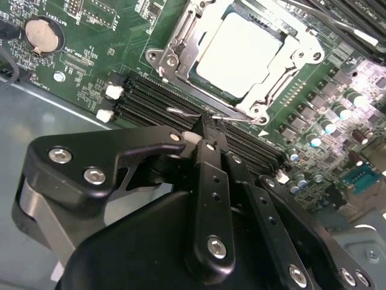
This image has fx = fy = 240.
The distance from the camera to the surface at (250, 121) is 7.2 in.
The distance from the camera to the cpu cover at (181, 45) is 5.9 in.
The distance from the camera to the surface at (276, 234) is 3.0 in.
The distance from the camera to the surface at (241, 206) is 3.8 in.
The distance from the camera to the surface at (92, 232) is 2.6 in.
The distance from the camera to the surface at (157, 227) is 2.7 in.
The cpu cover at (181, 45) and the surface at (276, 234) are 4.8 in apart.
The z-distance from the camera to the surface at (328, 247) is 3.4 in.
